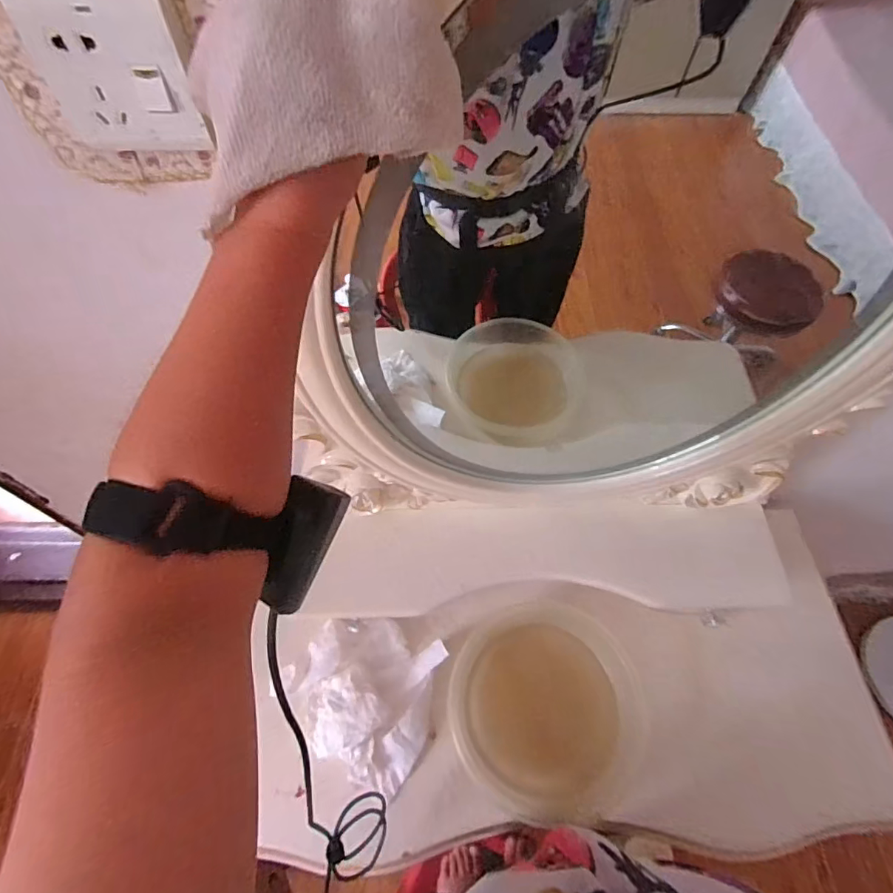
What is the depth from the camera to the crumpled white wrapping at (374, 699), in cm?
68.0
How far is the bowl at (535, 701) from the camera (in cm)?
68.0
